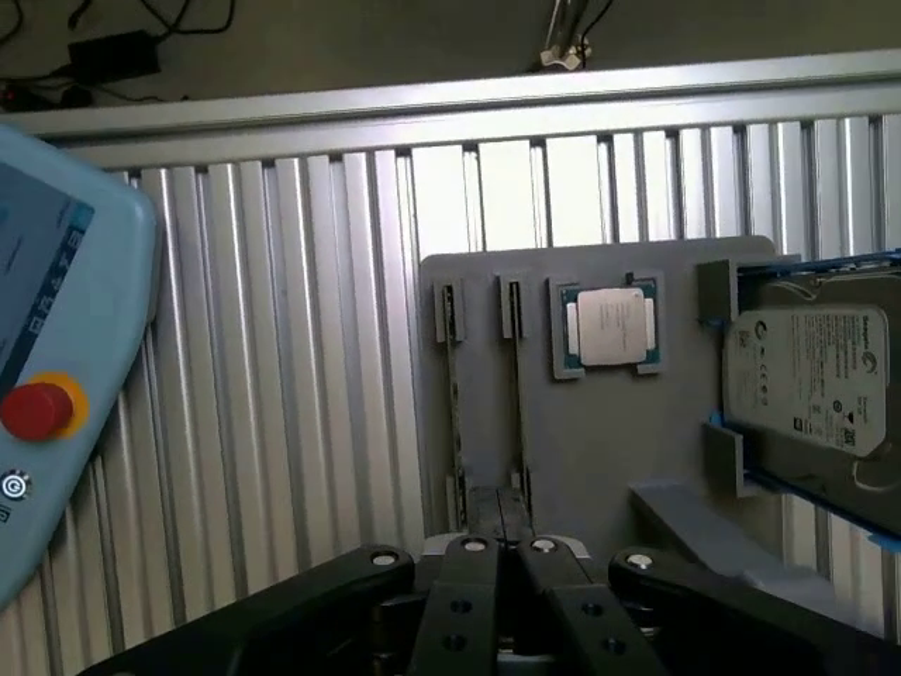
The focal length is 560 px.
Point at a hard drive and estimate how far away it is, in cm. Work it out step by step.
Position in the image: (811, 393)
Opposite edges: (812, 264), (812, 497)
Span in pixels = 497 − 264 = 233 px
True span ≈ 10.5 cm
Depth = focal length × true span ÷ span in pixels = 560 × 10.5 ÷ 233 = 25.2 cm
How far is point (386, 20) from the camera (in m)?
1.149
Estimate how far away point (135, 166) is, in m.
0.328
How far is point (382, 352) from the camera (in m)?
0.334
